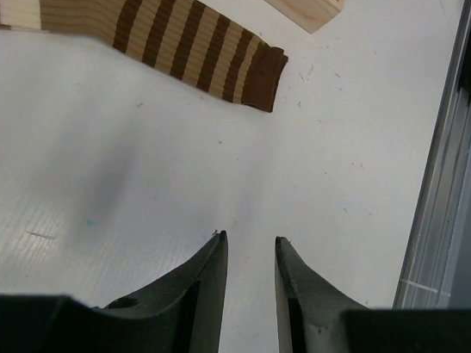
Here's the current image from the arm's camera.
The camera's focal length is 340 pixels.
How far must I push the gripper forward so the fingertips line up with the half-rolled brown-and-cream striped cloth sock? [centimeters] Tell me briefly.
21.3 cm more.
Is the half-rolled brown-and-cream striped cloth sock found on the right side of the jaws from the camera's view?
no
